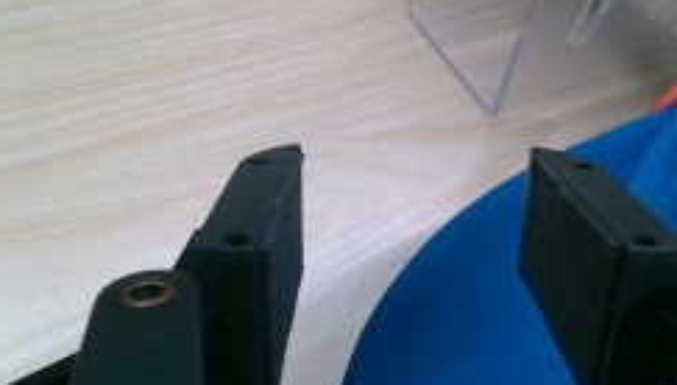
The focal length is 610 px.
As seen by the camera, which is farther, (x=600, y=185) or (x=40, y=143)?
(x=40, y=143)

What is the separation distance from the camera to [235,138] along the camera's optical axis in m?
0.20

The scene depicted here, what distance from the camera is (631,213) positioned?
80 mm

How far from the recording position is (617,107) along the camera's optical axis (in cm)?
22.8

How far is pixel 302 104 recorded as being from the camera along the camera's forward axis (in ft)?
0.71

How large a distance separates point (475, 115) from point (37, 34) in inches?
6.47

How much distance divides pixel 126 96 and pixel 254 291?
0.509ft

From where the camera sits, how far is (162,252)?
17.7 centimetres

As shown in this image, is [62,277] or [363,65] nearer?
[62,277]

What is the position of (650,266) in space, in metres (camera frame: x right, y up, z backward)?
(0.038, -0.009, -0.071)

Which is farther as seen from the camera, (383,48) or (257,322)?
(383,48)

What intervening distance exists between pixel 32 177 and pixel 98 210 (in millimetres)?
25

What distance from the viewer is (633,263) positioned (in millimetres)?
71

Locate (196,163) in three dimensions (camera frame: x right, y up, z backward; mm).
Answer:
(-45, 9, -198)

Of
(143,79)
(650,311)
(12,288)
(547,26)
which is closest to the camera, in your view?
(650,311)

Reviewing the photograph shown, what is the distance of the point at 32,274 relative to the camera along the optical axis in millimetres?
171

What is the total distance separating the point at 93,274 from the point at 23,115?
0.225 ft

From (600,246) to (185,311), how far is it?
5.2 cm

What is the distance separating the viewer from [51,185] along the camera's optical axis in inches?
7.45

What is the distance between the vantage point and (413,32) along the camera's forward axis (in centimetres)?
24.6

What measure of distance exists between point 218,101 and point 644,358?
0.557 feet

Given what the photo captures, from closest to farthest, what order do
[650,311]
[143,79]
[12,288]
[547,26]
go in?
[650,311] < [12,288] < [547,26] < [143,79]

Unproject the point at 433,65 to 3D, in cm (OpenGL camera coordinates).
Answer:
(3.7, 5.0, -23.4)
